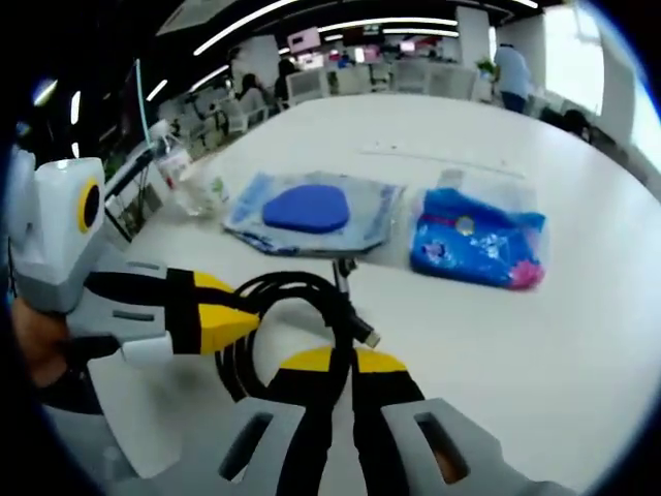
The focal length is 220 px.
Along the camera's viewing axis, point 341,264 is 14.6 centimetres out.
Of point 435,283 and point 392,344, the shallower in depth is point 392,344.
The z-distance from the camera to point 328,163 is 33.1 centimetres.
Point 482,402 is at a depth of 9.9 centimetres.
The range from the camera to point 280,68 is 182.1 centimetres.
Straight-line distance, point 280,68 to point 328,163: 259.0 centimetres.
